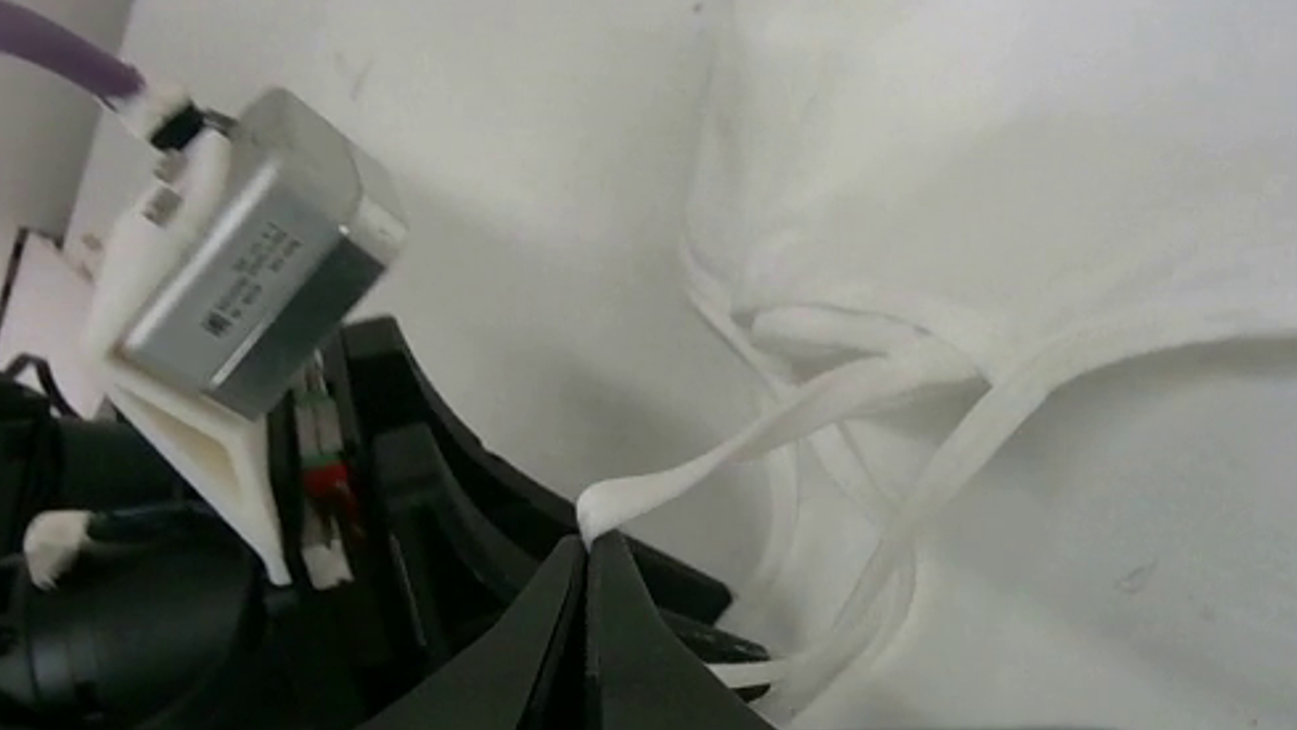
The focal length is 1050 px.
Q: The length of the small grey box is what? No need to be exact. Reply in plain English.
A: It's 0.05m long.
